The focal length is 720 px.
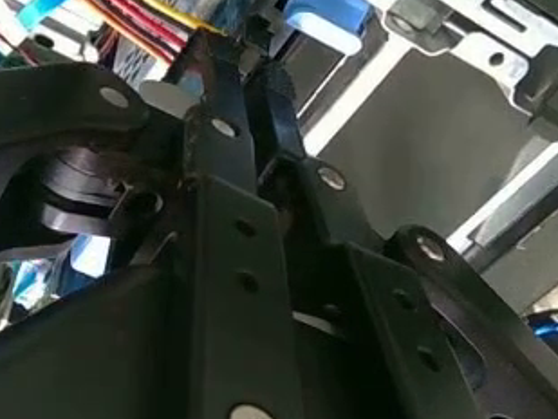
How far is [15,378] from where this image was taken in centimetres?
6.5

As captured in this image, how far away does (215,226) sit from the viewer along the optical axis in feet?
0.289

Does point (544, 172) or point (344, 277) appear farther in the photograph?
point (544, 172)

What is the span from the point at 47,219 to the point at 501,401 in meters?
0.069

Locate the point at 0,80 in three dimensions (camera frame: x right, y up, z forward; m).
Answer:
(-0.039, 0.018, 0.095)

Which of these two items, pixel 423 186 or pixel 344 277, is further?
pixel 423 186

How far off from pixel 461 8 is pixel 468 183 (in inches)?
2.39

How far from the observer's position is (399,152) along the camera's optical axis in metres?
0.245

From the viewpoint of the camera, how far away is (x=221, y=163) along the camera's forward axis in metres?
0.108

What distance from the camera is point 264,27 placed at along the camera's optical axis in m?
0.154

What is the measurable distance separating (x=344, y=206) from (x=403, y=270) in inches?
0.83

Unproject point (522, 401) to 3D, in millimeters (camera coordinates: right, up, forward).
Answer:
(33, -26, 106)

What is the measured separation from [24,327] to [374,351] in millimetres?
41

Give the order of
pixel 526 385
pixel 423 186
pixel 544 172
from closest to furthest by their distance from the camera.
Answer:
pixel 526 385 < pixel 544 172 < pixel 423 186

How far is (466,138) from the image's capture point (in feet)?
0.674

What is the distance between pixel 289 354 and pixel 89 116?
46mm

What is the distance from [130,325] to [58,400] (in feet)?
0.045

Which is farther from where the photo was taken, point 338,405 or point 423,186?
point 423,186

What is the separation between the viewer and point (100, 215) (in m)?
0.108

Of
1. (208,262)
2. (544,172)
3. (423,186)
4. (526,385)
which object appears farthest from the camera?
(423,186)

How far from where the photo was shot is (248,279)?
0.277ft

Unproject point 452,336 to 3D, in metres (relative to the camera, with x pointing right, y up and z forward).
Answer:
(0.025, -0.018, 0.113)

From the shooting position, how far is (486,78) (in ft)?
0.698
